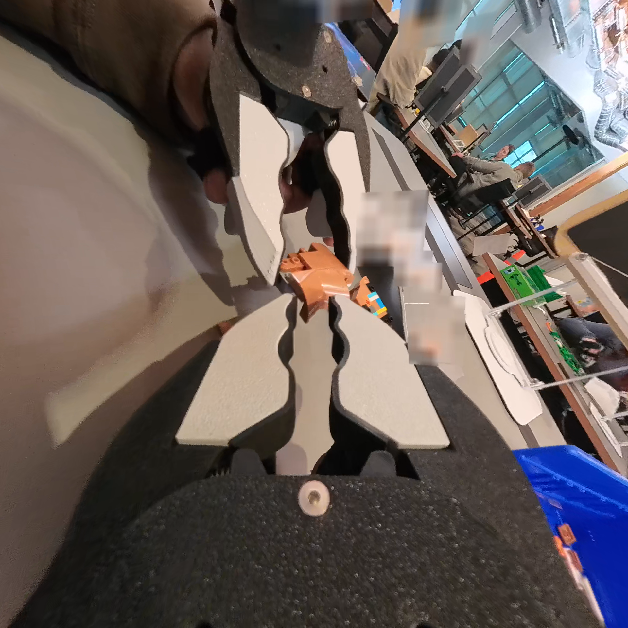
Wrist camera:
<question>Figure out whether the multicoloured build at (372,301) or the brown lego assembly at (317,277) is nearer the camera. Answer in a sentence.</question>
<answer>Of the brown lego assembly at (317,277) and the multicoloured build at (372,301), the one in front from the camera's view is the brown lego assembly.</answer>
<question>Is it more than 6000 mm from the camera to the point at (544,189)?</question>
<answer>No.</answer>
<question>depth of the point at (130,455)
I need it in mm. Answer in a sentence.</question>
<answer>The estimated depth of the point at (130,455) from the camera is 60 mm.</answer>
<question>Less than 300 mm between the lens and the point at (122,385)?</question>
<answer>Yes.</answer>
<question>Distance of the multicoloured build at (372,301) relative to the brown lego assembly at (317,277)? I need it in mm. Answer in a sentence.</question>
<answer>A string stretched from the brown lego assembly at (317,277) to the multicoloured build at (372,301) would measure 93 mm.</answer>
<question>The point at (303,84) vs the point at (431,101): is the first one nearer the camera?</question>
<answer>Yes.</answer>
